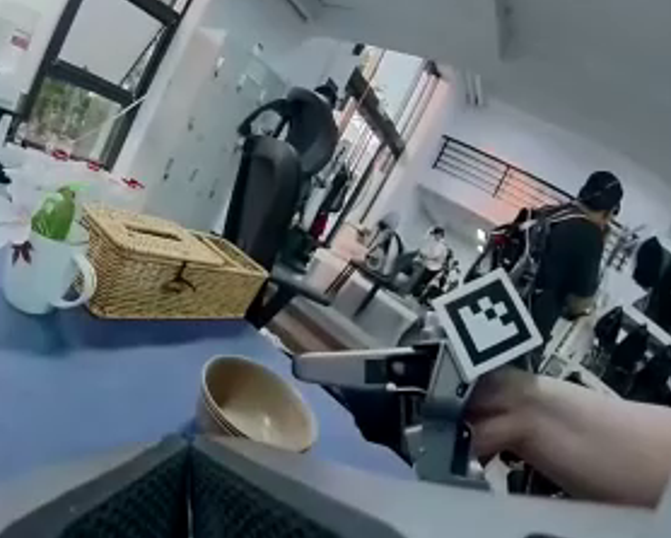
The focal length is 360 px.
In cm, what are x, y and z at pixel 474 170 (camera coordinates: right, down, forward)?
(196.4, -132.2, 525.2)

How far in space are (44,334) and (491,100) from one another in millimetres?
6010

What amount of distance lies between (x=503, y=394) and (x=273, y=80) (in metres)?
3.341

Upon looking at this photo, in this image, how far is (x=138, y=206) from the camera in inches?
100.93

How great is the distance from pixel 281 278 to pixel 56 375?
98.7cm

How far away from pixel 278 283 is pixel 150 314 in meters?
0.801

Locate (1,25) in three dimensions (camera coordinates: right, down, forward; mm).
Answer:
(-1746, -1465, 1217)

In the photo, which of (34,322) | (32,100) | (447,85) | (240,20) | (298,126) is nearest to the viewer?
(34,322)

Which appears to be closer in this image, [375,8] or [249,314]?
[249,314]

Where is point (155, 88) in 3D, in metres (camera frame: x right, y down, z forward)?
(-1.438, -1.605, 2.663)

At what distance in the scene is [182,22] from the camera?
102.82 inches

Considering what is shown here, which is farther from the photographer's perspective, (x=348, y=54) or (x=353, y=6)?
(x=348, y=54)

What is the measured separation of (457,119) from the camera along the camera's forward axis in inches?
211.78

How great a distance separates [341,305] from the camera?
12.516ft

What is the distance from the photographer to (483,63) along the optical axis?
2.924 metres

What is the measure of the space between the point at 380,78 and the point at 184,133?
3305 millimetres

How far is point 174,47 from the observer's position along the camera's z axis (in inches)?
102.88

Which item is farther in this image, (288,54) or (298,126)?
(288,54)

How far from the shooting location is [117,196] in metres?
2.382

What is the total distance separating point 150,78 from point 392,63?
3475 mm

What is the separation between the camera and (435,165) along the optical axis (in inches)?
217.11

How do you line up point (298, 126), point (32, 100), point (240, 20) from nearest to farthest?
point (298, 126)
point (32, 100)
point (240, 20)

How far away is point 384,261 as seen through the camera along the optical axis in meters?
3.411
